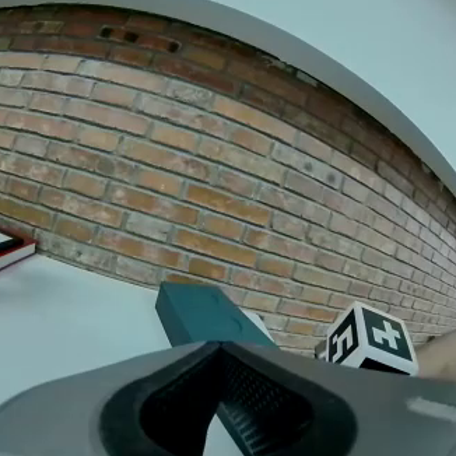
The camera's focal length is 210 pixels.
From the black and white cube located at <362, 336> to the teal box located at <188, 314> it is 11.1 inches.
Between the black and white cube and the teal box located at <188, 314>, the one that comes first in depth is the black and white cube.
